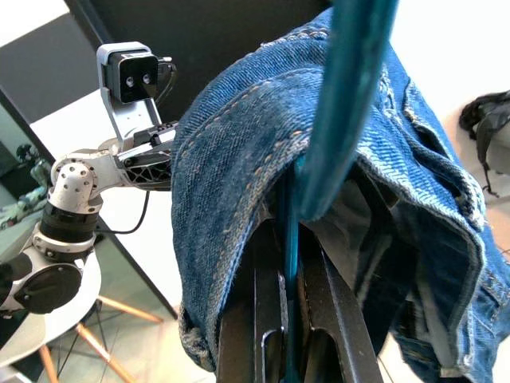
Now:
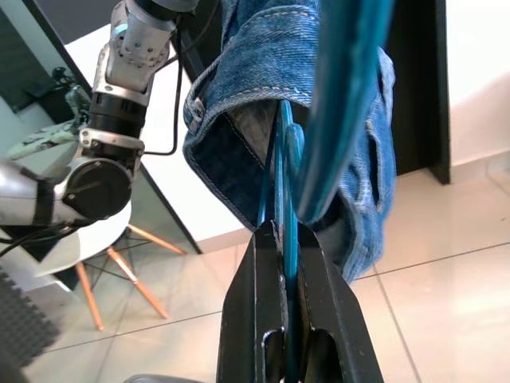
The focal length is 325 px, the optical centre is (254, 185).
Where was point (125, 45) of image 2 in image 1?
moved
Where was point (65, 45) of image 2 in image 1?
[30, 124]
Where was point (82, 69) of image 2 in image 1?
[47, 145]
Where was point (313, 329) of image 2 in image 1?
on the gripper
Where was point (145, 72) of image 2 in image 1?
moved
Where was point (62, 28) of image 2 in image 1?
[27, 108]
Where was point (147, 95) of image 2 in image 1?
moved
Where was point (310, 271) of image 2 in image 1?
on the gripper
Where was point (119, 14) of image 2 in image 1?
moved
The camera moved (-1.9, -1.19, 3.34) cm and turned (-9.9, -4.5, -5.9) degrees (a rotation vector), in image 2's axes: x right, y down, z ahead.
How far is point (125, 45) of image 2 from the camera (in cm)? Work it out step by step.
Same point in image 1: it moved, so can't triangulate
Depth by eye ≈ 31.4 cm
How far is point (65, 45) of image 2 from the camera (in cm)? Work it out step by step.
Same point in image 1: (30, 124)
Lens distortion: small
Without the rotation = (30, 124) rotated by (9.9, 4.5, 5.9) degrees = (65, 46)
Shift in y = 46 - 45 = 1 px, too small to triangulate
Depth by eye ≈ 94.6 cm
